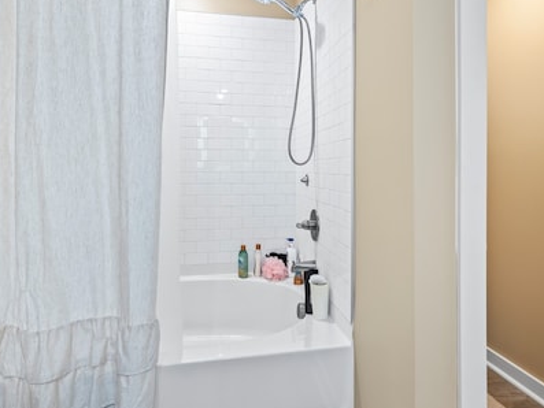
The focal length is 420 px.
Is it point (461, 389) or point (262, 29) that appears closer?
point (461, 389)

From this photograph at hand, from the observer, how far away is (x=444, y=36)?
3.80ft

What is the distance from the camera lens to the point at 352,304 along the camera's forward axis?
5.70ft

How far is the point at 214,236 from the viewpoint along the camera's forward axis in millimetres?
2789

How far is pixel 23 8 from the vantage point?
141cm

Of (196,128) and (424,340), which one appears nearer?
(424,340)

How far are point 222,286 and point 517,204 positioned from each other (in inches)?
68.5

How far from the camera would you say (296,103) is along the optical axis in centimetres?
252

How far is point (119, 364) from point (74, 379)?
16 cm

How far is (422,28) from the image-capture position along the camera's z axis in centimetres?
117

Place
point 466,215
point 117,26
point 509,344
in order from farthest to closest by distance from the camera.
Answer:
point 509,344
point 117,26
point 466,215

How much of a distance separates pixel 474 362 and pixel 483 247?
1.04ft

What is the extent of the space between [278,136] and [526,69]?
4.91ft

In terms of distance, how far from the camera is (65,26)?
56.8 inches

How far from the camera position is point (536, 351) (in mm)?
2067

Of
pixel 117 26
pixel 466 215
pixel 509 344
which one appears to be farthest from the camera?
pixel 509 344

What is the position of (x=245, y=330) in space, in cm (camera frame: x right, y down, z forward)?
(-15, 77, 262)

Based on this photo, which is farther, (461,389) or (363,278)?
(363,278)

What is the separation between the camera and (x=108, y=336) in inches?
61.2

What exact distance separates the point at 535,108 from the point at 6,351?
242 cm

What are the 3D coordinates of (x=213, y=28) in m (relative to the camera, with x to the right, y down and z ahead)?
(-0.39, -1.17, 2.69)

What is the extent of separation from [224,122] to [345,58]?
117cm

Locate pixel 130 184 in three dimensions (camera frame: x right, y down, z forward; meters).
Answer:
(-0.51, -0.08, 1.52)
